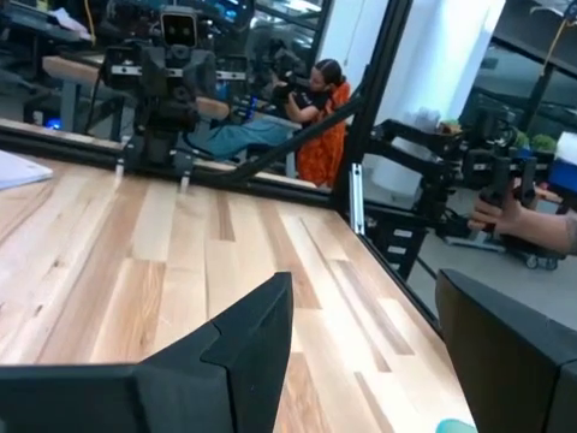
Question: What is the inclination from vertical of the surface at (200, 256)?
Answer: 90°

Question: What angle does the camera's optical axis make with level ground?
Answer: 20°

